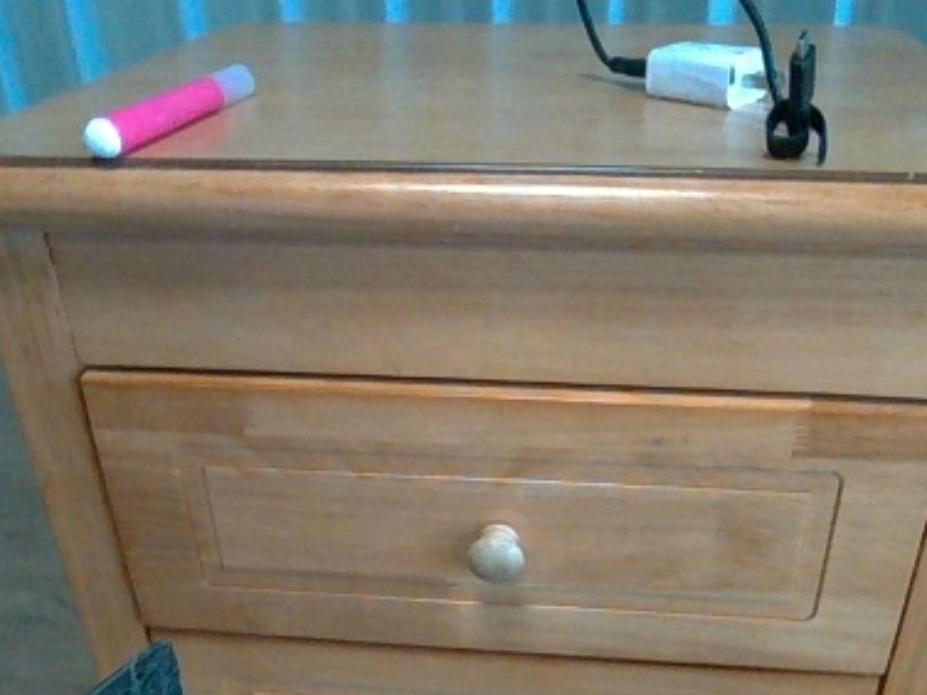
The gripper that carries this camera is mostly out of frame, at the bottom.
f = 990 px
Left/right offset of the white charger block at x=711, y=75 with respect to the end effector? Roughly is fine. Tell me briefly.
About 4 inches to the right, I think.
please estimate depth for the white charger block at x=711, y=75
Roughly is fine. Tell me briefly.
18 inches.
